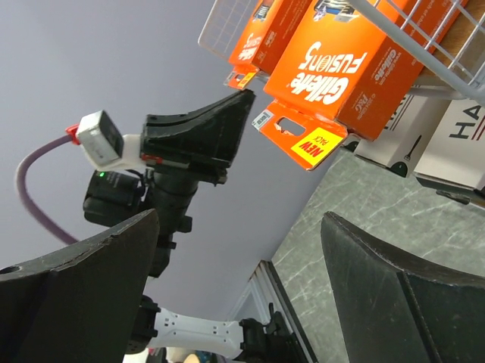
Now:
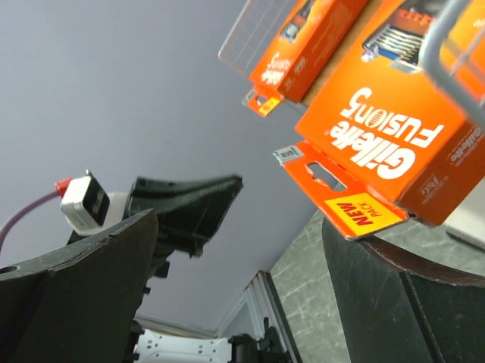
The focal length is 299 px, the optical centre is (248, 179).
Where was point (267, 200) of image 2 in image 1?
[262, 190]
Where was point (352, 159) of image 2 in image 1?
[305, 98]
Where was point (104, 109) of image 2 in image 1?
[97, 111]
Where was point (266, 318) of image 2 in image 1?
[271, 303]
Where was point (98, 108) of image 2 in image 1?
[90, 111]
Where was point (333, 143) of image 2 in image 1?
[292, 91]
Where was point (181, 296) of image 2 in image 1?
[187, 291]
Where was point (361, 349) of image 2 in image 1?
on the gripper
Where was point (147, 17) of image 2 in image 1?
[131, 18]
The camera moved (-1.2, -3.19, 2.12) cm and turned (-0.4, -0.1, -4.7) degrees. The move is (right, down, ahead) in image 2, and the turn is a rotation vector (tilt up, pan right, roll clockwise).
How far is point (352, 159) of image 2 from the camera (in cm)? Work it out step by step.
Match in image 1: (305, 98)
Lens distortion: small
With the camera's turn undone = (305, 98) rotated by (0.4, 0.1, 4.7) degrees = (312, 101)
Shift in y = 101 - 159 = -58 px
Pixels from centre = 101 - 179 = -78 px
Depth = (focal length * move down - pixels from centre * move ahead) / shift = (299 * (-3.19) - (-78) * 2.12) / (-58) = (-953.81 - (-165.36)) / (-58) = -788.45 / (-58) = 13.6 cm
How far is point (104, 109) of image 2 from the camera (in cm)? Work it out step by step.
Match in image 1: (97, 111)
Lens distortion: small
With the camera's turn undone = (97, 111) rotated by (0.4, 0.1, 4.7) degrees = (104, 97)
Shift in y = 97 - 109 = -12 px
Pixels from centre = 97 - 179 = -82 px
Depth = (focal length * move down - pixels from centre * move ahead) / shift = (299 * (-3.19) - (-82) * 2.12) / (-12) = (-953.81 - (-173.84)) / (-12) = -779.97 / (-12) = 65.0 cm
